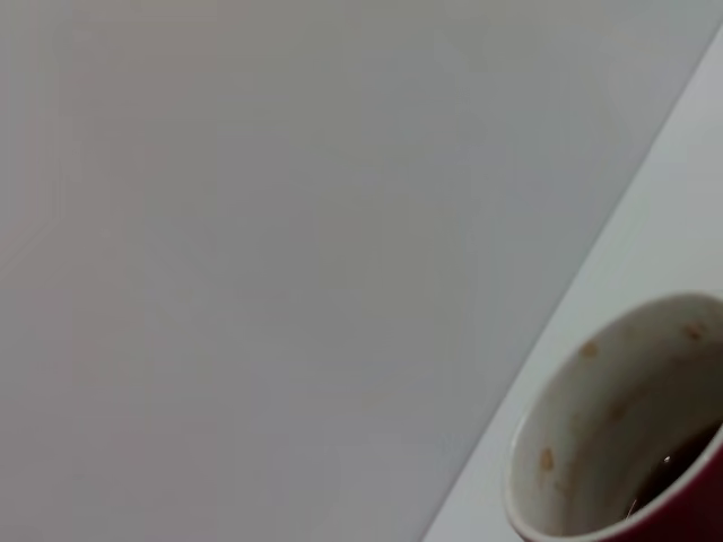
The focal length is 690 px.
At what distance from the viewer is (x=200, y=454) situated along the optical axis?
0.369 m

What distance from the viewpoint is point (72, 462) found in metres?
0.342

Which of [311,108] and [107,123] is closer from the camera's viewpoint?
[107,123]

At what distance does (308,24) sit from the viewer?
40.8 centimetres

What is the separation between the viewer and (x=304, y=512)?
391mm

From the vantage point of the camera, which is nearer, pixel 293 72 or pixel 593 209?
pixel 293 72

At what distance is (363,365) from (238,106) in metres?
0.169

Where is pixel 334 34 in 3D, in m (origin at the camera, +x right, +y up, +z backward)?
(-0.011, 0.144, -0.415)

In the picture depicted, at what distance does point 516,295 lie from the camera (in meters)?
0.465

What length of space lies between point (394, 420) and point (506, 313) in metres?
0.108

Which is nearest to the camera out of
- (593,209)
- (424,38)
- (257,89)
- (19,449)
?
(19,449)

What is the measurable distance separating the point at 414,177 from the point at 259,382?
160 mm

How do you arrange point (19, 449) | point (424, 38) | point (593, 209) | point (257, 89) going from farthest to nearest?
point (593, 209)
point (424, 38)
point (257, 89)
point (19, 449)

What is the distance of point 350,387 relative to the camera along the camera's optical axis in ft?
1.358

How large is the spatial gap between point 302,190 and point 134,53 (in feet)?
0.376

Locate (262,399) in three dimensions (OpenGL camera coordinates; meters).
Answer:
(-0.051, -0.071, -0.388)

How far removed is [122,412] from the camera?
13.97 inches

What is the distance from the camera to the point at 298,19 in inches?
15.96

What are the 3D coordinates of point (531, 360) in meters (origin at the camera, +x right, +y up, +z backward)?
(0.122, -0.060, -0.476)

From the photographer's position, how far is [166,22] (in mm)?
374

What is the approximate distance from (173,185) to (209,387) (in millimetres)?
112

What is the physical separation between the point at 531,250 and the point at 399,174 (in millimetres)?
111
